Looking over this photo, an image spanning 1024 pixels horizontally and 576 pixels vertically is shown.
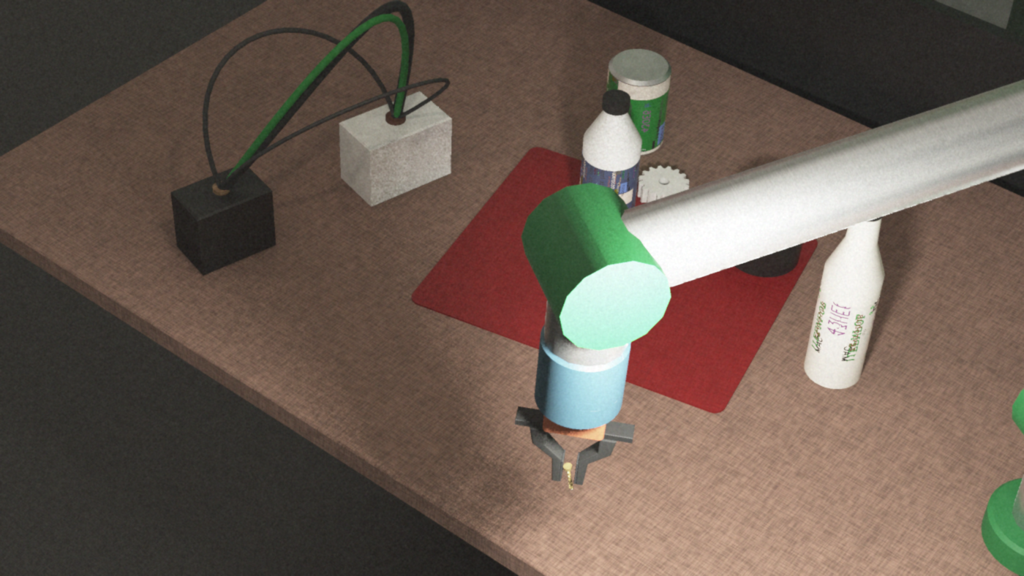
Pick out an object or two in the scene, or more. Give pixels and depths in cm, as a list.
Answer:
- gear [660,183]: 205.7 cm
- can [644,92]: 205.0 cm

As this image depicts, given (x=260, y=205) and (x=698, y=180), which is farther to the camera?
(x=698, y=180)

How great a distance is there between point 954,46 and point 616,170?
48.3 centimetres

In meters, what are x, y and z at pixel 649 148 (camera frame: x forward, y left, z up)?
(2.110, -0.164, 0.167)

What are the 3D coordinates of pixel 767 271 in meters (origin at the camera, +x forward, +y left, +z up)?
(1.952, -0.283, 0.018)

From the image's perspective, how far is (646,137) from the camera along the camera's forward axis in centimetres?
209.5

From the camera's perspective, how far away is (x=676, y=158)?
2.12m

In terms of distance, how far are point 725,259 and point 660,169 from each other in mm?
820

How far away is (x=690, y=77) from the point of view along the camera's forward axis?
2243mm

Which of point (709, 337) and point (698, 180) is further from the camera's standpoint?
point (698, 180)

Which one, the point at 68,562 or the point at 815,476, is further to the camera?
the point at 68,562

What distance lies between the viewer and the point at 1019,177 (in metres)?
2.14

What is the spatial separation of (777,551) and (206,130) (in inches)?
29.23

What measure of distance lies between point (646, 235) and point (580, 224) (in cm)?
4.7

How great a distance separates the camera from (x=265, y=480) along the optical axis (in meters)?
2.72

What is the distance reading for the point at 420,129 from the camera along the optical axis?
2.00 meters

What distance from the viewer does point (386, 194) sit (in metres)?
2.03

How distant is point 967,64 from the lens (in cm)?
210.2
